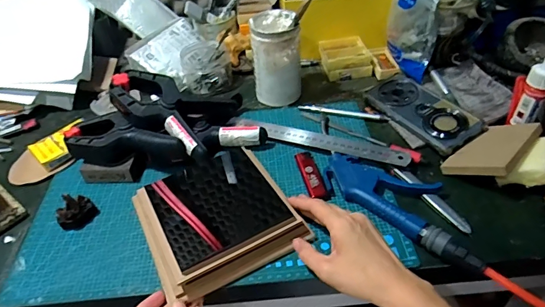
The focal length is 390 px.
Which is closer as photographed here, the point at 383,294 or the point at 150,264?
the point at 383,294

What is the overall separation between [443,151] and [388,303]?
25.0 centimetres

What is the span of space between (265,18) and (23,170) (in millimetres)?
416

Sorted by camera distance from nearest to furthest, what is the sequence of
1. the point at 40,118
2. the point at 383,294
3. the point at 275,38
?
the point at 383,294 → the point at 275,38 → the point at 40,118

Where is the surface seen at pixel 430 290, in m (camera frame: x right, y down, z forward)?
(0.146, 0.127, 0.364)

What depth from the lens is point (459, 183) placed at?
1.622 feet

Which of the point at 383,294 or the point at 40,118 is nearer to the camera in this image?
the point at 383,294

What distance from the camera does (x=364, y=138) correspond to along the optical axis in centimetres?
56.5

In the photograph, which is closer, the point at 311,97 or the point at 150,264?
the point at 150,264

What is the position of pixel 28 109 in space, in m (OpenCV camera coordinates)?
(-0.404, -0.073, 0.652)

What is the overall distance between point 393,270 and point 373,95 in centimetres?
31.5

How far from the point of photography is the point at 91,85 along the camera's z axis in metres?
0.678

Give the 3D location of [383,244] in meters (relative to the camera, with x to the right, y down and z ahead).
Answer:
(0.110, 0.091, 0.391)

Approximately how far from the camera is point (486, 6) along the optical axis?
1.990 feet

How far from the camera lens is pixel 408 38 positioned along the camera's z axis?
24.41 inches

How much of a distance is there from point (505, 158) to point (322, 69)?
348 millimetres

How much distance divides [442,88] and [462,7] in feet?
0.442

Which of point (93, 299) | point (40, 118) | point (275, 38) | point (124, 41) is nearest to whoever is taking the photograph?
point (93, 299)

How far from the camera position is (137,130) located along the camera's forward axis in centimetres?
51.4

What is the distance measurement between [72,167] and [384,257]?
0.434 metres

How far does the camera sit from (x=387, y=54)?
0.706 metres

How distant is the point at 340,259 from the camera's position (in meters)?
0.376

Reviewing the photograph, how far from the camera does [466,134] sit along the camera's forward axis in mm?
526
